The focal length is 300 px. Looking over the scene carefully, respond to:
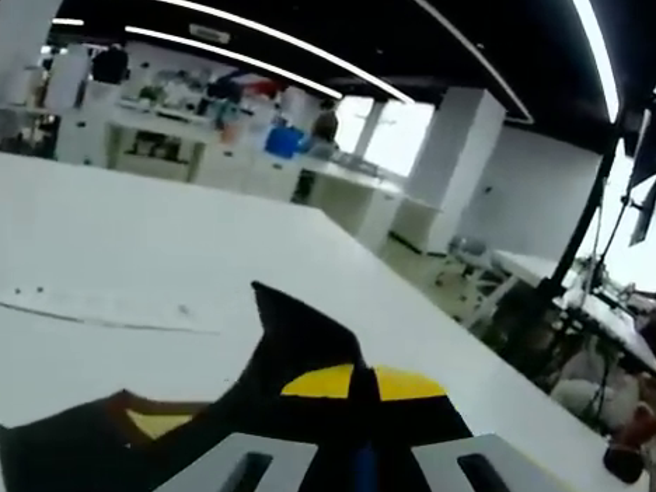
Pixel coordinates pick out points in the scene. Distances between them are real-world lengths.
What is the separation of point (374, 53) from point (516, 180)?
296.5 centimetres

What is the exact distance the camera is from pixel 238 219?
0.67m

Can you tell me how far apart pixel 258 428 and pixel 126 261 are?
0.39m

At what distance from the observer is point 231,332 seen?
0.32 metres

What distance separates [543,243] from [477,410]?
162.08 inches

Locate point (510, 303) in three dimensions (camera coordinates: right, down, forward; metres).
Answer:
(1.234, 0.401, 1.725)

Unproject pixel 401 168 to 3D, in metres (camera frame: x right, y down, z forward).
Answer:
(1.215, -1.293, 4.752)

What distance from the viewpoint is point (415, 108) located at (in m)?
4.74

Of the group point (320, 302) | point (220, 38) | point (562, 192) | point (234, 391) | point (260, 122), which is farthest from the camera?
point (220, 38)

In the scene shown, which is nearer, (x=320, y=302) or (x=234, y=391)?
(x=234, y=391)

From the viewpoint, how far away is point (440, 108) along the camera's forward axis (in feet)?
12.28

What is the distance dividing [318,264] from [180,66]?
569.4cm

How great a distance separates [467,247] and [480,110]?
1940mm

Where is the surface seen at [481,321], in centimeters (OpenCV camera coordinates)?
(112.2, 57.0, 194.2)

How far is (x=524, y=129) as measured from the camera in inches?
143.41

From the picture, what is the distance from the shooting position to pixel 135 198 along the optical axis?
556 mm

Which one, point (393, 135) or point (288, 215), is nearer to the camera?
point (288, 215)

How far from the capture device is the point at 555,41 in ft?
5.80

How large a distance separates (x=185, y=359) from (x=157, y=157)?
445.3 centimetres

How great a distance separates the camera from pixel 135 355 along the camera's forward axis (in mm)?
230

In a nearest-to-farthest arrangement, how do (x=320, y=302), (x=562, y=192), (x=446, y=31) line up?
(x=320, y=302)
(x=446, y=31)
(x=562, y=192)

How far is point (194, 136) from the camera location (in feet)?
6.10
